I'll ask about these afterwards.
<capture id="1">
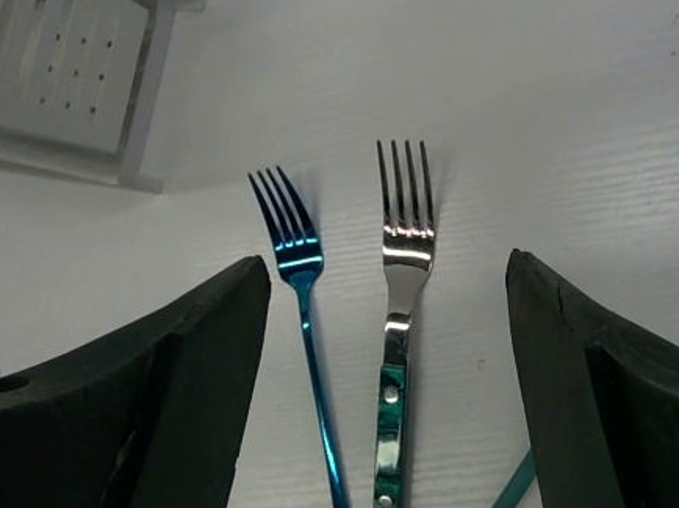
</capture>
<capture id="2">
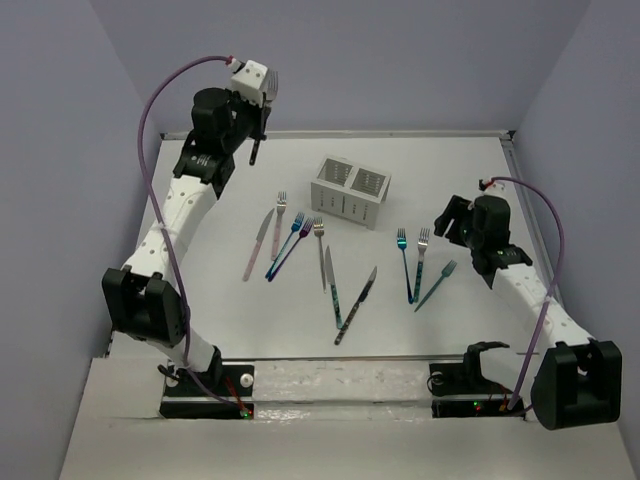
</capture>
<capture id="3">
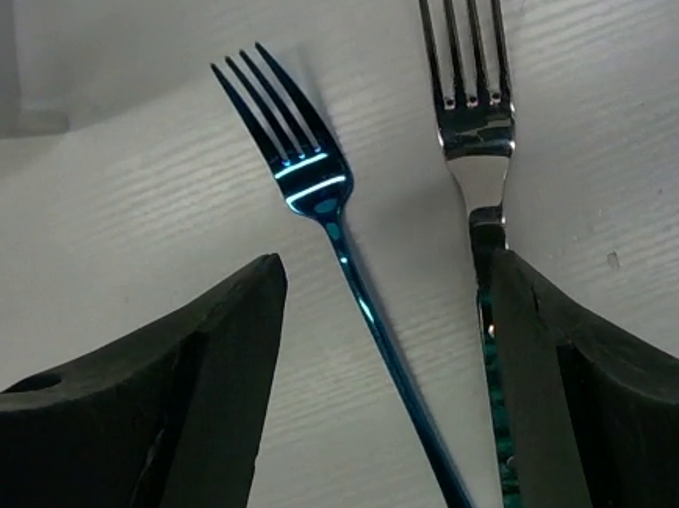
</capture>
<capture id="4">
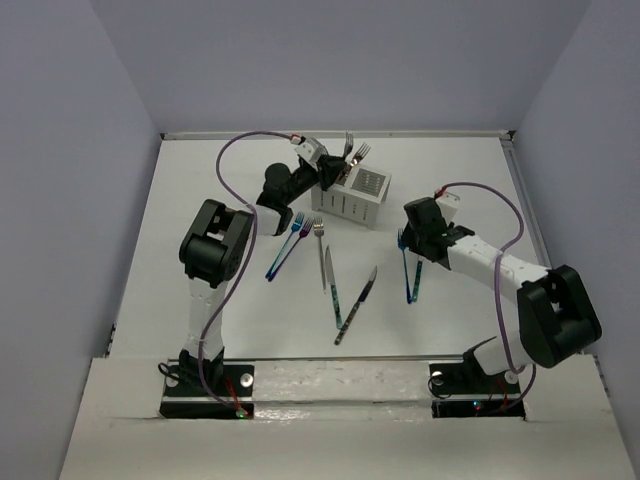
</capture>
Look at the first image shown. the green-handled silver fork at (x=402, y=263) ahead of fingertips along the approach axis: 7.3cm
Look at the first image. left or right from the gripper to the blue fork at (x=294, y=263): Left
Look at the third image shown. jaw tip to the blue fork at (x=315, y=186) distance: 5.8cm
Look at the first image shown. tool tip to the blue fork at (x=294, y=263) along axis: 8.0cm
